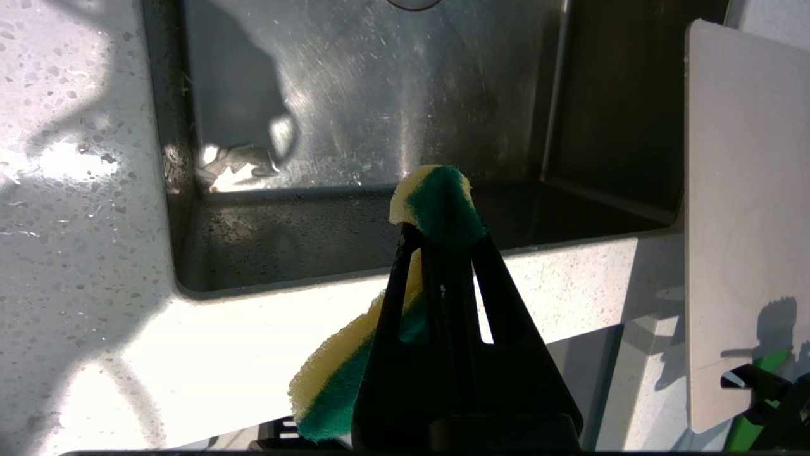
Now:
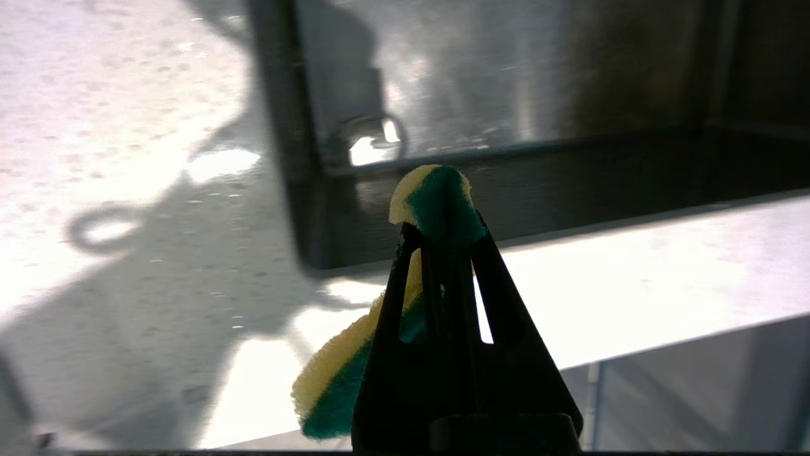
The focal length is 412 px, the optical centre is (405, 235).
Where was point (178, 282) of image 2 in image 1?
[38, 302]
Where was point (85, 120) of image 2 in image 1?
out of view
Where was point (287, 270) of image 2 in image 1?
[164, 291]
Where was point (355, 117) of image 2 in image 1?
[239, 145]
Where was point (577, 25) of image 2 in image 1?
[443, 89]
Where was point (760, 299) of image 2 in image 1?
[561, 320]
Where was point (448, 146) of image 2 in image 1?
[327, 180]
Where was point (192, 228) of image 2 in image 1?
[62, 248]
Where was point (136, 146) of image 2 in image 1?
[4, 162]
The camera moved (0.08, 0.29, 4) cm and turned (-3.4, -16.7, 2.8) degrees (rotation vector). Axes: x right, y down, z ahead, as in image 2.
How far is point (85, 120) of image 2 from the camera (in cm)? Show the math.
In image 1: out of view, so can't triangulate
Depth ≈ 18.5 cm
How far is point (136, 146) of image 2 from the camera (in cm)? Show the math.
In image 1: (4, 162)
Lens distortion: small
With the camera's turn undone = (4, 162) rotated by (3.4, 16.7, -2.8) degrees = (185, 167)
Disparity in x = 185 - 136 = 49 px
Pixels from centre = 185 - 405 = -220 px
Depth = (focal length · move right - pixels from centre · move ahead) / disparity = (412 · 0.08 - (-220) · 4) / 49 = (32.96 - (-880)) / 49 = 912.96 / 49 = 18.6 cm
